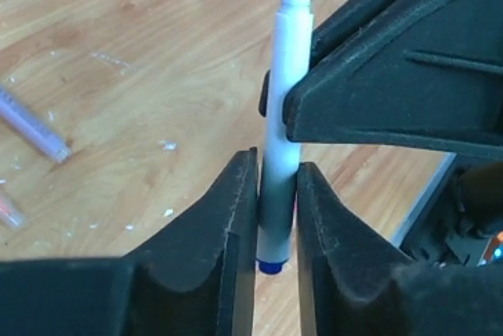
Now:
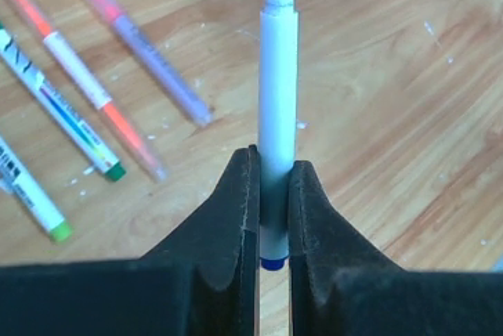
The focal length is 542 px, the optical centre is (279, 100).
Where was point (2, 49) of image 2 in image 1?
out of view
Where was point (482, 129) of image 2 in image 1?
hidden
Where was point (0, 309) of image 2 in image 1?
on the gripper
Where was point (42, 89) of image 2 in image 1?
out of view
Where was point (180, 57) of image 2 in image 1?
[28, 90]
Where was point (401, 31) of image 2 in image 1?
[268, 37]
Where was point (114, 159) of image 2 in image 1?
out of view
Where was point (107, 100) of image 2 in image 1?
out of view
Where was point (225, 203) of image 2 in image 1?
on the gripper
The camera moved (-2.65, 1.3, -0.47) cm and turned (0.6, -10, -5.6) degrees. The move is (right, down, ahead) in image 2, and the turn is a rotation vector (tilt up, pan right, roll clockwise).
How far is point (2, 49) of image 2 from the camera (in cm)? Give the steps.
In image 1: out of view, so can't triangulate
Depth by eye ≈ 27.9 cm
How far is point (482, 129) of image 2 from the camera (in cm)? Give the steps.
In image 1: hidden, so can't triangulate
Depth by eye ≈ 44.2 cm
